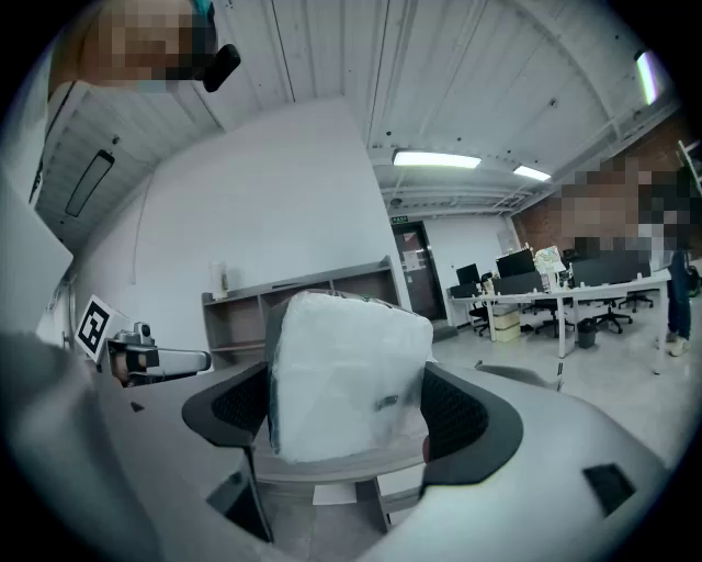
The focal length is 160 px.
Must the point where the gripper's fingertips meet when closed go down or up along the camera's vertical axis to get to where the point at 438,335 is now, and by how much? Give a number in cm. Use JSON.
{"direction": "down", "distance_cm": 105.3}

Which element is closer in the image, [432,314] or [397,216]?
[397,216]

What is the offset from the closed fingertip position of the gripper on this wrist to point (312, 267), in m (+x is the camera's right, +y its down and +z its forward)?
(-0.178, -0.119, 0.679)

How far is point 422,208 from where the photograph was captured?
3433mm

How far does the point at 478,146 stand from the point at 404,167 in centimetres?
120.8

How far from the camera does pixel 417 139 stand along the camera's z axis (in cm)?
161.3

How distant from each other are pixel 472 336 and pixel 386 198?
9.913ft

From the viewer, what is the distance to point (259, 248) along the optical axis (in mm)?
782

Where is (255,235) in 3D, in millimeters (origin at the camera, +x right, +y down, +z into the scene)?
(-504, -240, 790)

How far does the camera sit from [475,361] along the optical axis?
1.747 m

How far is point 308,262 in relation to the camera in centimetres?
78.8

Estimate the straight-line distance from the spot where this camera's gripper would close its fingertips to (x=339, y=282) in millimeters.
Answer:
675

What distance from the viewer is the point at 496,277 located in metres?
2.095

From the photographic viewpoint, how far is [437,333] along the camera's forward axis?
3082 mm

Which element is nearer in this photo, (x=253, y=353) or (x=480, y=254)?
(x=253, y=353)

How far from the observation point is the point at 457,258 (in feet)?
11.407

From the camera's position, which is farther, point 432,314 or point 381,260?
point 432,314

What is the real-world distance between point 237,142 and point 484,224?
5.205 metres

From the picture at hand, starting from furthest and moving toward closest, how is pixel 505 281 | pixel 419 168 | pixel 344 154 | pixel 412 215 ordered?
1. pixel 412 215
2. pixel 419 168
3. pixel 505 281
4. pixel 344 154

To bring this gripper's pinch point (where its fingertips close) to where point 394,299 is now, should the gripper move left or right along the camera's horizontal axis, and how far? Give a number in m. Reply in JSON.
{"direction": "right", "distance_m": 0.201}

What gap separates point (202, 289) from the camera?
0.732 metres

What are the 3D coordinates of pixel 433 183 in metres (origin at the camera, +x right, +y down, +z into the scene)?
(1.473, -1.713, 2.498)

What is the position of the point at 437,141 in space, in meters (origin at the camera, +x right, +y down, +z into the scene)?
(1.126, -1.816, 1.623)

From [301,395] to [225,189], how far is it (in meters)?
1.243

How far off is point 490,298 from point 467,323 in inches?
58.79

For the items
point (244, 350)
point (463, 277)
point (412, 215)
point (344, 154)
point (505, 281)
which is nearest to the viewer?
point (244, 350)

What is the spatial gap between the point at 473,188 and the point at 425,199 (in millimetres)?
1013
